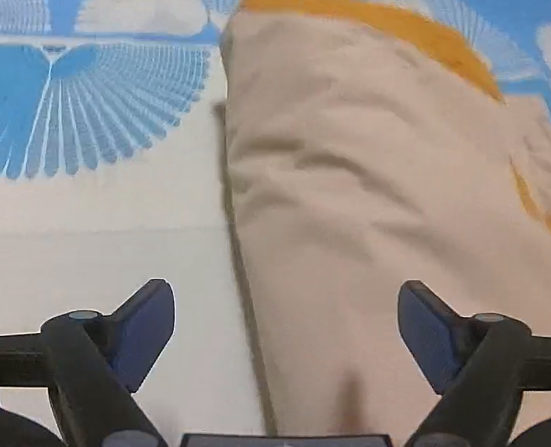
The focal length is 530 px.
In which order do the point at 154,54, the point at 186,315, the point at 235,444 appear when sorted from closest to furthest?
the point at 235,444, the point at 186,315, the point at 154,54

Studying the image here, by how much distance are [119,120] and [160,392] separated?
0.723 feet

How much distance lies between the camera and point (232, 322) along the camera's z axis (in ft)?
1.037

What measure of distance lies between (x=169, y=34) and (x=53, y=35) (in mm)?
115

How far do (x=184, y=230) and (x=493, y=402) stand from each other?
0.968 ft

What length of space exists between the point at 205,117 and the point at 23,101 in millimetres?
153

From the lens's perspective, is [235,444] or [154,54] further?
[154,54]

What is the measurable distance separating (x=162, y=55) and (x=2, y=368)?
0.417 m

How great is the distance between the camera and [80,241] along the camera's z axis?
13.09 inches

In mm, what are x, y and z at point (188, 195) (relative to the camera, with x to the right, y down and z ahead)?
(-61, -19, 369)

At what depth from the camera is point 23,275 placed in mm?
310

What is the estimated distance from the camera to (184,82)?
17.44 inches

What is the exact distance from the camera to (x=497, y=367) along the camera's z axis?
8.2 centimetres

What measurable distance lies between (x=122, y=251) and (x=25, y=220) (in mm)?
73

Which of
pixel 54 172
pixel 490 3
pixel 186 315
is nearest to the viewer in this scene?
pixel 186 315

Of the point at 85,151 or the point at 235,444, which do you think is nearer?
the point at 235,444

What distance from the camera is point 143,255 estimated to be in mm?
334

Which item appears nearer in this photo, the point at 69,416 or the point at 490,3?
the point at 69,416

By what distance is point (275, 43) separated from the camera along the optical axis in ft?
1.027

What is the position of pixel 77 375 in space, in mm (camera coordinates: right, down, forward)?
(-32, 25, 79)

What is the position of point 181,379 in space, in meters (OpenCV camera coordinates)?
(-0.053, 0.089, 0.287)

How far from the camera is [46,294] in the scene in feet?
1.006

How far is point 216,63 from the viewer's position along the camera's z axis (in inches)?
18.45
